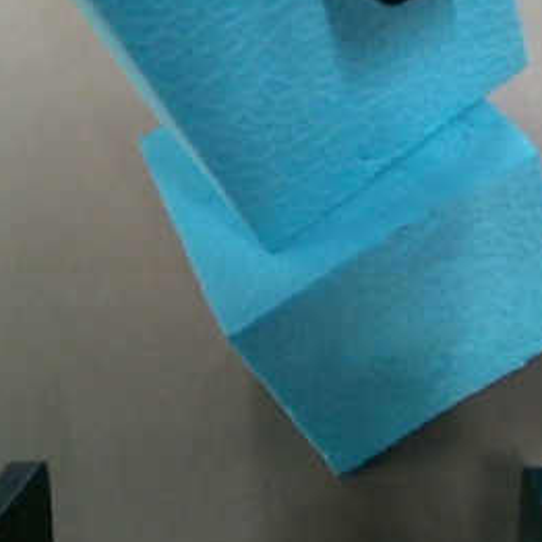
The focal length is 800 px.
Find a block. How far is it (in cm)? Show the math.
Pixel: (416, 294)
Edges: (215, 318), (541, 171)
Apparent size = sqrt((541 - 215)^2 + (318 - 171)^2) = 358 px
Physical size: about 5.9 cm
Distance from the camera = focal length * physical size / apparent size = 800 * 5.9 / 358 = 13.2 cm
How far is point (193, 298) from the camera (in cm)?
21.4
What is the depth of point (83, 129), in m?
0.280
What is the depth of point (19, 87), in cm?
31.3
